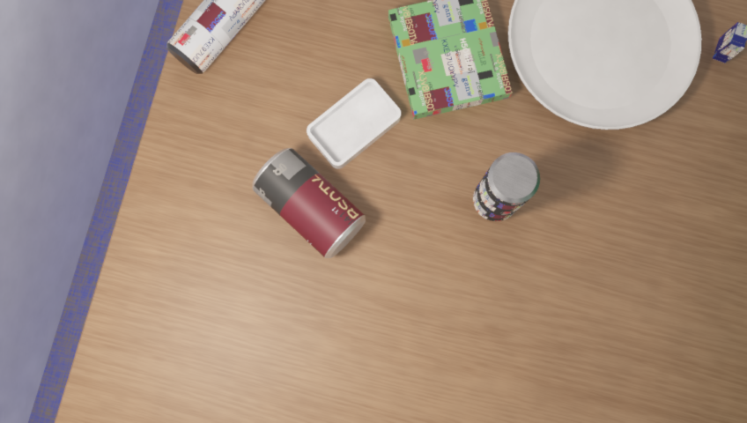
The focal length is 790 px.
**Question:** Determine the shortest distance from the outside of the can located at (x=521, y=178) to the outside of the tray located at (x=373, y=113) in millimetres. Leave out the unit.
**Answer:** 121

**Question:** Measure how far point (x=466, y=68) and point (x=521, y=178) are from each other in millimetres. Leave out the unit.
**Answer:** 194

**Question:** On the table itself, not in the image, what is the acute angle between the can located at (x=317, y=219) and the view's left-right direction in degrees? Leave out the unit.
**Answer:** 43

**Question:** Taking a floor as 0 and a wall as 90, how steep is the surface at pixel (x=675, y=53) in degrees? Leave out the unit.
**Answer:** 22

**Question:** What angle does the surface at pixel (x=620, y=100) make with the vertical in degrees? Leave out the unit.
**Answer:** 90

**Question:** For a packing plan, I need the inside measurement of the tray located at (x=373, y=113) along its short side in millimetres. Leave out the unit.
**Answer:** 54

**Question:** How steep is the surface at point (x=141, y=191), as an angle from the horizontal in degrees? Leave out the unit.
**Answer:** 0

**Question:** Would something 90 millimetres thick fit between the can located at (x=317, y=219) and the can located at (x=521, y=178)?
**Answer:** yes

